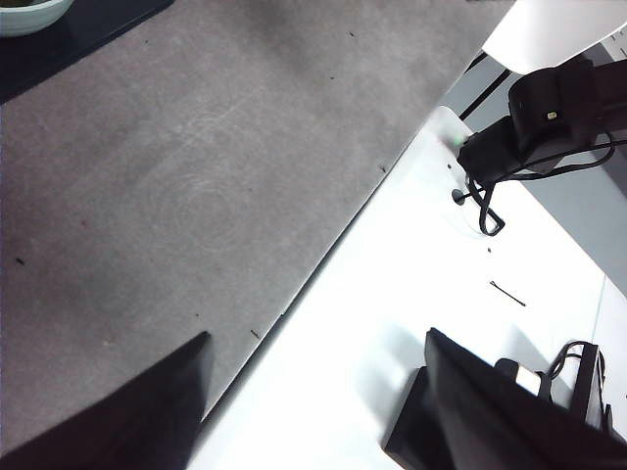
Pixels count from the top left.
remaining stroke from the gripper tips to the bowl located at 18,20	22.5 cm
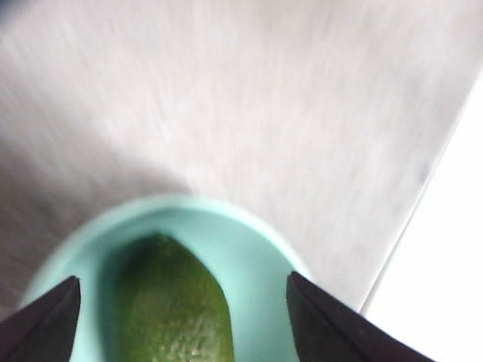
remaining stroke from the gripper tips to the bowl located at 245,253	6.2 cm
